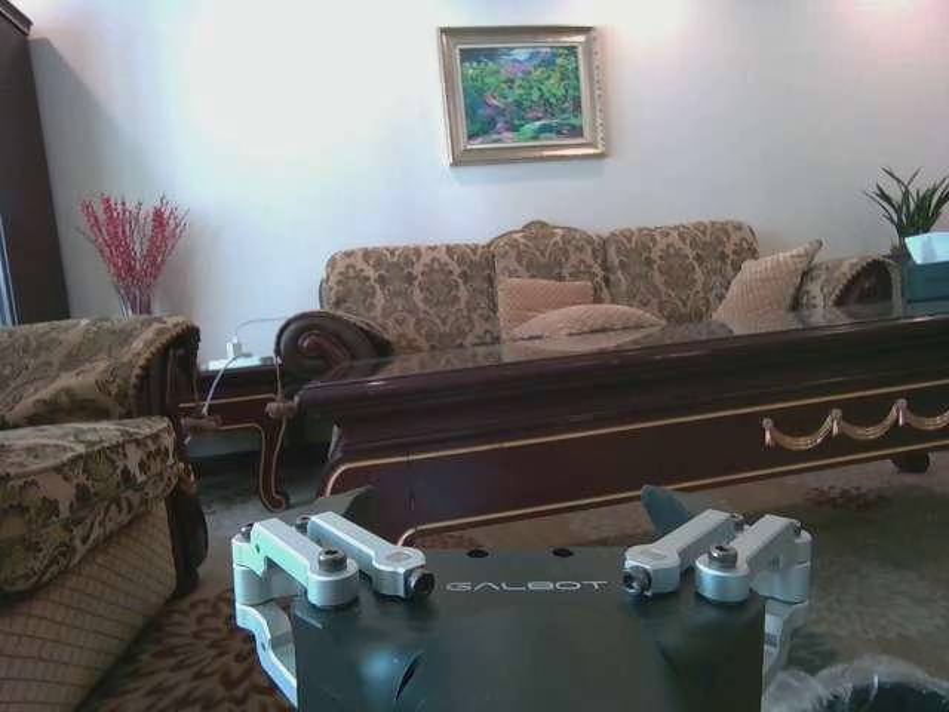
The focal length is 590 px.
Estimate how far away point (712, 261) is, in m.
2.73
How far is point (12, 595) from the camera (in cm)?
75.0
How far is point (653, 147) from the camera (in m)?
3.02
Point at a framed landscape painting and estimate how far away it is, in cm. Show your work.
Location: (519, 92)
Opposite edges: (444, 96), (601, 87)
Size in the image = √((601 - 444)² + (96 - 87)²) = 157 px
Real size ≈ 80.2 cm
Distance from the camera = focal length × real size / size in the image = 590 × 80.2 / 157 = 301.4 cm
